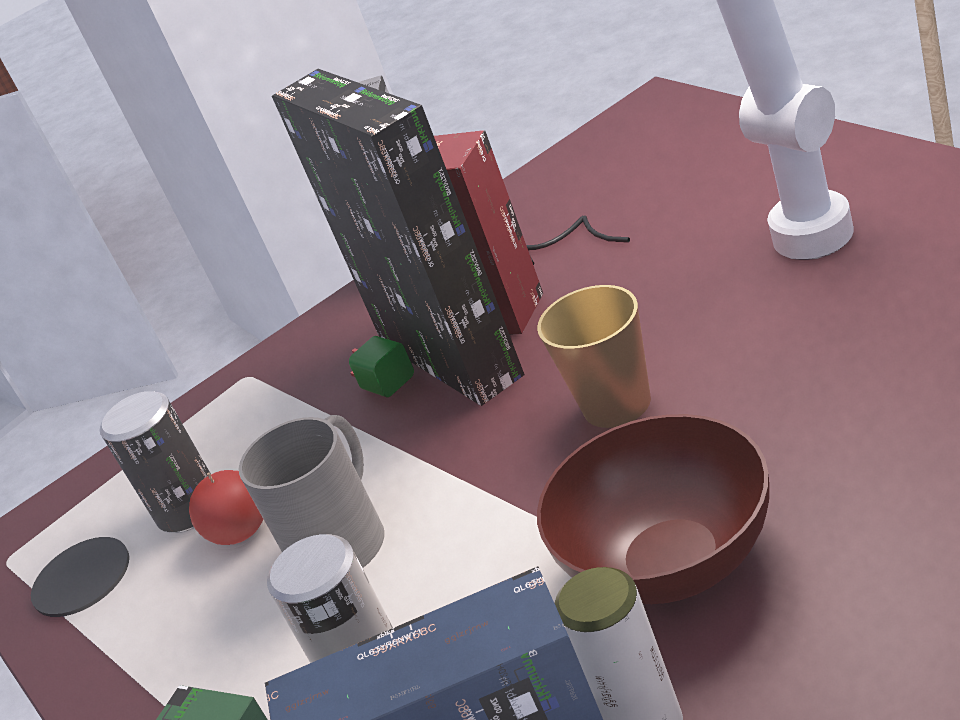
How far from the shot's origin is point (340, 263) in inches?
98.10

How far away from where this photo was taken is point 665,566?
104.7 cm

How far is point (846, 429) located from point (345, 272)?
59.34 inches

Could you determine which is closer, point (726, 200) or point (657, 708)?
point (657, 708)

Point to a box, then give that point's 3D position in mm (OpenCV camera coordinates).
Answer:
(401, 229), at (-67, -112, 1194)

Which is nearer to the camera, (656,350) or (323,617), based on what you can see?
(323,617)

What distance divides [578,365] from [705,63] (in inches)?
84.86

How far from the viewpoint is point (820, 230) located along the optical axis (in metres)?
1.29

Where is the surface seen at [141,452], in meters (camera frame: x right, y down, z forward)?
(-0.297, 0.081, 1.221)

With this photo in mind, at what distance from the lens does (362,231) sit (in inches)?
50.34

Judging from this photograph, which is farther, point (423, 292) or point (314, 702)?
point (423, 292)

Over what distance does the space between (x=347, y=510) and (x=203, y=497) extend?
153mm

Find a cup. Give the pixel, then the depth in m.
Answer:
(603, 364), 1.154 m

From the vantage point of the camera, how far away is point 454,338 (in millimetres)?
1246

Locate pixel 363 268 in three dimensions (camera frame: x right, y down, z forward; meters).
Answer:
(-0.112, -0.088, 1.338)

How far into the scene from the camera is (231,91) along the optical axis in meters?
2.27

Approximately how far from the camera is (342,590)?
3.207 ft

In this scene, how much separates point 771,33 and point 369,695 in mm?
703

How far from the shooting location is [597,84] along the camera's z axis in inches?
127.93
